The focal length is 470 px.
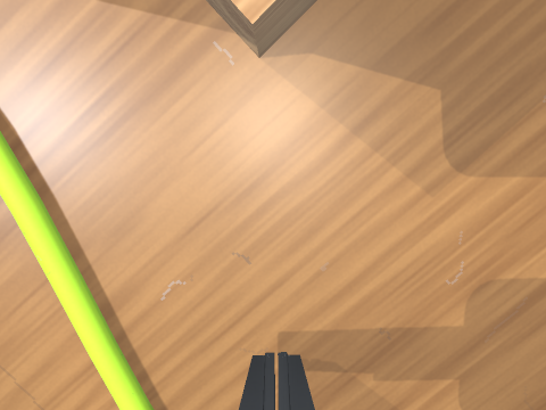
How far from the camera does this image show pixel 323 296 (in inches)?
4.12

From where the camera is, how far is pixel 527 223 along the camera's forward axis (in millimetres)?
102

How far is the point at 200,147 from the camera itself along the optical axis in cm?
9.7

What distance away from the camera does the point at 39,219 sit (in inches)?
3.74

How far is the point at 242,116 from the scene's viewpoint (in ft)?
0.316

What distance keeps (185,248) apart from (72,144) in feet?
0.104

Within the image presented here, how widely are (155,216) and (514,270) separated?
0.080 meters

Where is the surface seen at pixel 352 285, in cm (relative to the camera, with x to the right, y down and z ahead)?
(1.8, 1.8, 10.4)

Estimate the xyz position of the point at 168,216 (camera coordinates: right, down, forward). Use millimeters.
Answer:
(-22, 3, 100)

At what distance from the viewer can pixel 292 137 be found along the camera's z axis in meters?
0.097

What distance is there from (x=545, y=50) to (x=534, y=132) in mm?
16

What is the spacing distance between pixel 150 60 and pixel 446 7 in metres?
0.059

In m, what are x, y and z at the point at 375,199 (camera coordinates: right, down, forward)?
(0.022, -0.001, 0.100)

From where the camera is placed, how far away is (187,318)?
10.5 cm

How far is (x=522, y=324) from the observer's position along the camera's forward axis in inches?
4.20

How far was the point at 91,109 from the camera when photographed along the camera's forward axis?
3.76 inches

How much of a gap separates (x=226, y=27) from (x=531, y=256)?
0.082 metres
